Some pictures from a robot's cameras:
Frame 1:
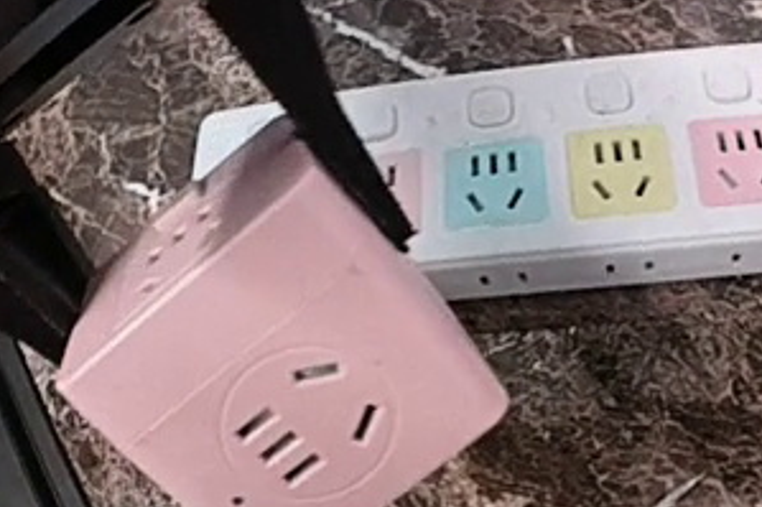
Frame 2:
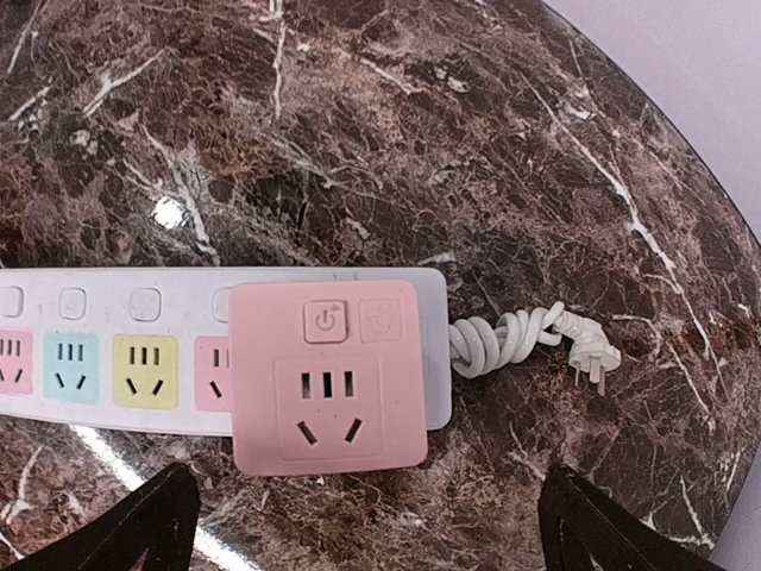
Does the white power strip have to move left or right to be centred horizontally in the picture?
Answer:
Right
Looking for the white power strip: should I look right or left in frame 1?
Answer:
Right
